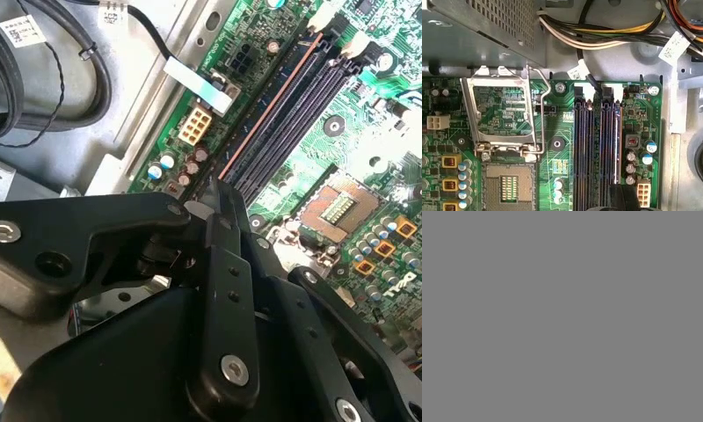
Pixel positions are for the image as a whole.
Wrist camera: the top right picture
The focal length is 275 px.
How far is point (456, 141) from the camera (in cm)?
21.2
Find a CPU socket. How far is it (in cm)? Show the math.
Pixel: (509, 188)
Opposite edges: (482, 189), (534, 189)
Apparent size = 534 - 482 = 52 px
True size ~ 4.1 cm
Depth = focal length * true size / apparent size = 275 * 4.1 / 52 = 21.7 cm
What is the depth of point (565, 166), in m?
0.216
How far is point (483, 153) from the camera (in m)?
0.211
